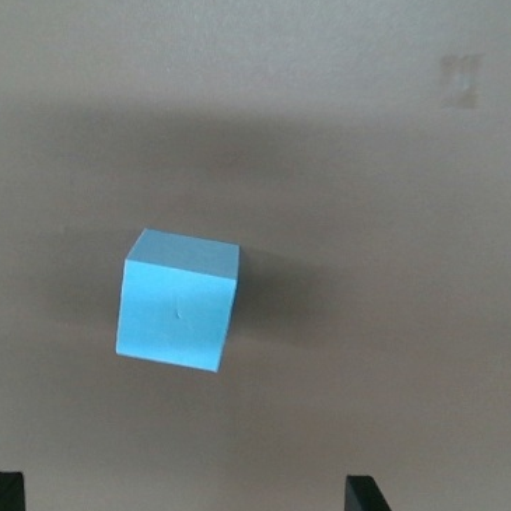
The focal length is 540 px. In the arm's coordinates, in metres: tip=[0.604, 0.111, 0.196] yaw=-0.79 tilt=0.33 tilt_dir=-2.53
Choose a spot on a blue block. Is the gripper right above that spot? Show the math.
Blue block: at (178, 291)
Spot straight below the gripper: (216, 284)
Offset right in the picture ≈ -0.021 m
Offset up in the picture ≈ -0.004 m
Picture right, in the arm's axes = (cos(yaw), sin(yaw)) = (cos(-0.79), sin(-0.79)) = (0.704, -0.710)
Picture up, in the arm's axes = (-sin(yaw), cos(yaw)) = (0.710, 0.704)
Move = offset right * picture right + offset up * picture up = -0.021 * (0.704, -0.710) + (-0.004) * (0.710, 0.704) = (-0.018, 0.012) m
Target = tip + move = (0.604, 0.111) + (-0.018, 0.012) = (0.586, 0.123) m
Distance to move = sqrt((-0.018)^2 + 0.012^2) = 0.022 m
Lined up (within 0.02 m)? 0.022 >= 0.02, so no
